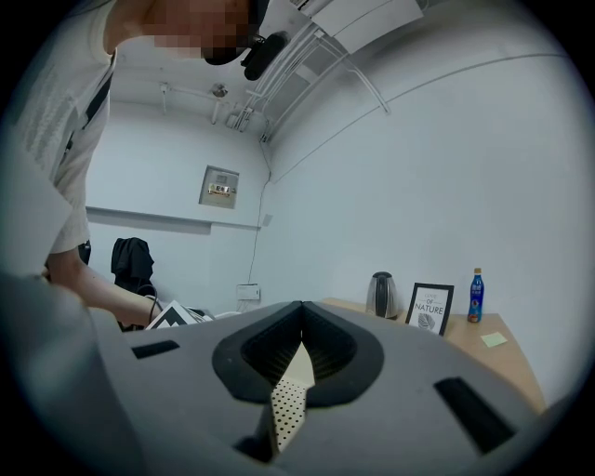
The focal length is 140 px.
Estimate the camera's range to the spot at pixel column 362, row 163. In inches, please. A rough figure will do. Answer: Its depth is about 34in.
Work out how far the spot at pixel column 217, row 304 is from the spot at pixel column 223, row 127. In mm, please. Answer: Around 2503mm, point to point.
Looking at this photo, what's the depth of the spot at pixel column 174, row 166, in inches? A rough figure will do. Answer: The spot at pixel column 174, row 166 sits about 50in away.
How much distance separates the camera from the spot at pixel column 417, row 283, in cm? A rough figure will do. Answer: It's 43cm away.
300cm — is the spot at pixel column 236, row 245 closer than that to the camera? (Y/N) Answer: Y
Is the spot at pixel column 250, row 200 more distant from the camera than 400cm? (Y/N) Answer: N
